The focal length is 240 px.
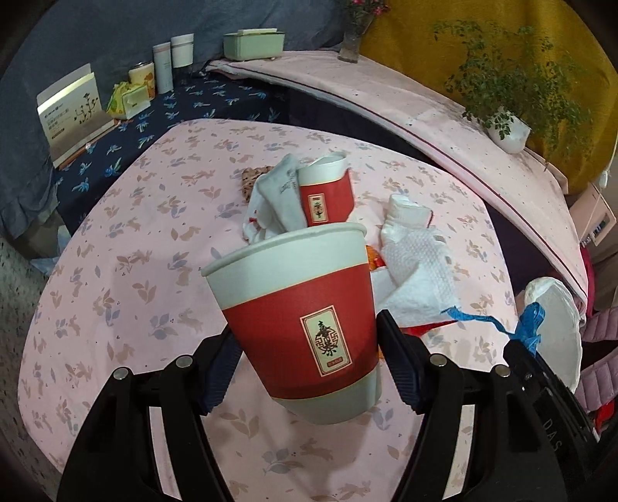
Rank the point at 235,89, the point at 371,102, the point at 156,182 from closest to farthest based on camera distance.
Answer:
1. the point at 156,182
2. the point at 371,102
3. the point at 235,89

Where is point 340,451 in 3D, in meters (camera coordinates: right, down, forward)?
(0.026, 0.172, 0.149)

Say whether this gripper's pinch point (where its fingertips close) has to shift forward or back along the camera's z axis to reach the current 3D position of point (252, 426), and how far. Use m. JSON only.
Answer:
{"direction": "forward", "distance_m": 0.024}

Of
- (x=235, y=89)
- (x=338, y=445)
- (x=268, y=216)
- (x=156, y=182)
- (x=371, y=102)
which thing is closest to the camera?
(x=338, y=445)

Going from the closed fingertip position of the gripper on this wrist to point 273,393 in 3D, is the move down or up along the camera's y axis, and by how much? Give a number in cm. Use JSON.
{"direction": "down", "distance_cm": 3.3}

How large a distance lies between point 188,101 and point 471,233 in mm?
764

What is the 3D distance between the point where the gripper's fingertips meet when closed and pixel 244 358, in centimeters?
10.2

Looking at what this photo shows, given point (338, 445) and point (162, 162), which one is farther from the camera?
point (162, 162)

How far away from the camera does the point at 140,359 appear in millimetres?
166

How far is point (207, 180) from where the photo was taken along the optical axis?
308 mm

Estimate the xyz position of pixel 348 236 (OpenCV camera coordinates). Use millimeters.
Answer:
(16, -6, 96)

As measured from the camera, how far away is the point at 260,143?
371mm

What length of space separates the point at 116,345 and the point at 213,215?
19.0 centimetres

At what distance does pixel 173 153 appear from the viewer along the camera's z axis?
1.132ft

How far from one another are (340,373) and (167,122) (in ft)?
2.052

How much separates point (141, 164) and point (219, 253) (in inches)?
10.55

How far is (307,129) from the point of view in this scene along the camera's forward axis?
0.416 meters

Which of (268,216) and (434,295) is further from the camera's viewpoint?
(268,216)

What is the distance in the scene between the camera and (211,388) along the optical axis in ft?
0.226

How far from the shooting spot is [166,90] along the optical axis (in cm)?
56.3

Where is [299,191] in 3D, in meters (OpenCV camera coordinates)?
(-0.010, -0.057, 0.226)

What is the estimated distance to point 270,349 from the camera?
0.089 metres

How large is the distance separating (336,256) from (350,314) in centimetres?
2.5

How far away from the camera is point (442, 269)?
19.5 centimetres

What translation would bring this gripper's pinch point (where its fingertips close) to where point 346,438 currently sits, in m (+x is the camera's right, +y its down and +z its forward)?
(0.032, 0.127, 0.026)

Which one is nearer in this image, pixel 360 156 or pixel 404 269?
pixel 404 269

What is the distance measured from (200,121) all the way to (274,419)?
0.539 m
